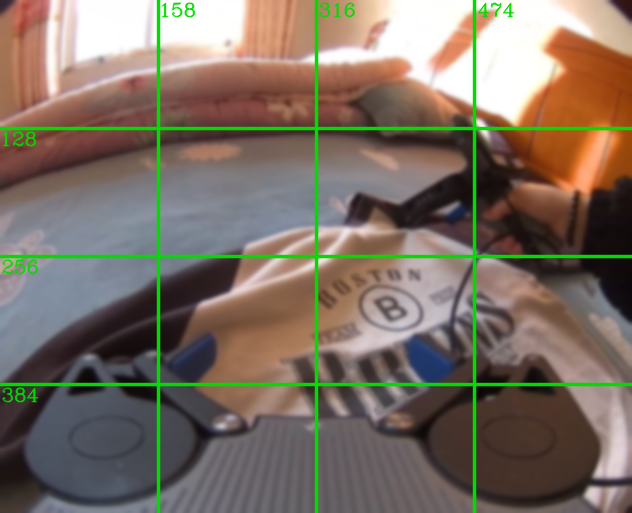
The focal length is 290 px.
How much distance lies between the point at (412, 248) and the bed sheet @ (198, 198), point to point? 31.4 cm.
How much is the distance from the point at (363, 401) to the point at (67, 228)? 45.1 cm.
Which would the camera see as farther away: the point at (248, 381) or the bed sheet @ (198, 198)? The bed sheet @ (198, 198).
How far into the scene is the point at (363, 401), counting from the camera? 18.7 cm.
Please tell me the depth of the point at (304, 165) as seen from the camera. 55.8 cm.
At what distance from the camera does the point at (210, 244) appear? 32.6 cm.
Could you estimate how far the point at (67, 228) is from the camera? 32.3 cm.
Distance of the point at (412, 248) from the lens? 34.8 cm.
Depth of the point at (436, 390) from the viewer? 7.2 cm.
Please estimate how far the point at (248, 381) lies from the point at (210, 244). 18.9 cm.
